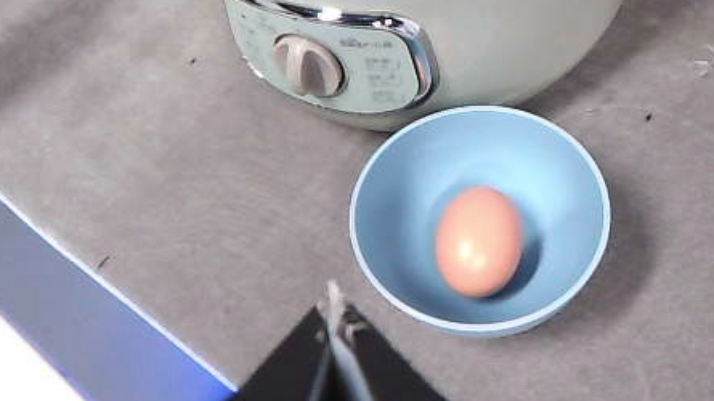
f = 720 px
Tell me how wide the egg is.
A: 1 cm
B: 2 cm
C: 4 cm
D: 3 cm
C

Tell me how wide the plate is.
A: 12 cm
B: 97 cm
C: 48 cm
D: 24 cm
A

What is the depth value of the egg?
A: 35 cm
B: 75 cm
A

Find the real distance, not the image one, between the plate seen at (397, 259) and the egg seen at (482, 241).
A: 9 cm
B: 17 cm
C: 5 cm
C

